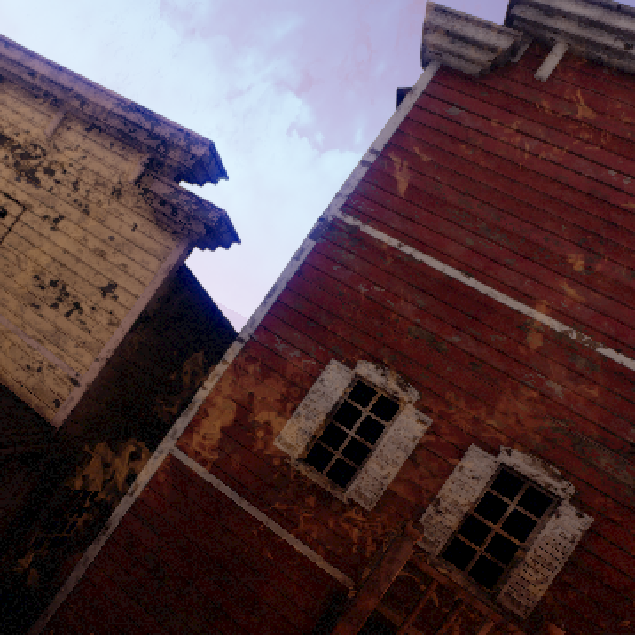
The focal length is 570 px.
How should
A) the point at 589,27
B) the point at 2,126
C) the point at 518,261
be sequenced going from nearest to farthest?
1. the point at 518,261
2. the point at 589,27
3. the point at 2,126

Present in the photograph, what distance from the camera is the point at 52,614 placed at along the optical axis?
6759 mm

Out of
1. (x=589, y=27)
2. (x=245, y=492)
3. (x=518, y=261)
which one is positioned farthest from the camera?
(x=589, y=27)

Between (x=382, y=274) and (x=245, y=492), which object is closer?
(x=245, y=492)

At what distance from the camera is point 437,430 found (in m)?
7.19

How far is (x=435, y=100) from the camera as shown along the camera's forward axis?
881 centimetres

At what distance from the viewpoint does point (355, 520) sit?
6.89 metres

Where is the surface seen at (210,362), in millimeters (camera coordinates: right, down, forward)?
(-2191, 932, 11136)

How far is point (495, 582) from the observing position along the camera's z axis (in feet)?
21.7

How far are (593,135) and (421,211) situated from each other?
227cm

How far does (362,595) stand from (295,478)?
343 cm

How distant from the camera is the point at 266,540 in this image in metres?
6.91

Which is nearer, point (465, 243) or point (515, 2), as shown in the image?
point (465, 243)

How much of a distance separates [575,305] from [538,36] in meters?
3.82

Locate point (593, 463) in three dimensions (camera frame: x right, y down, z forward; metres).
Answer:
(3.08, 1.73, 6.90)

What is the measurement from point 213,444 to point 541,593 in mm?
4228

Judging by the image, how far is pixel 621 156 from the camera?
8202 millimetres

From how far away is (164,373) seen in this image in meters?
9.64

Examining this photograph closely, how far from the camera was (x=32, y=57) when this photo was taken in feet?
31.3

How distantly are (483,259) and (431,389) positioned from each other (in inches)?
72.0

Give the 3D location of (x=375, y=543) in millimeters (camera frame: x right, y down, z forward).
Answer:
(676, 2775, 6792)

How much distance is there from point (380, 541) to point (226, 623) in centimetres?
219

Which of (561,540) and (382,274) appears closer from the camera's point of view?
(561,540)
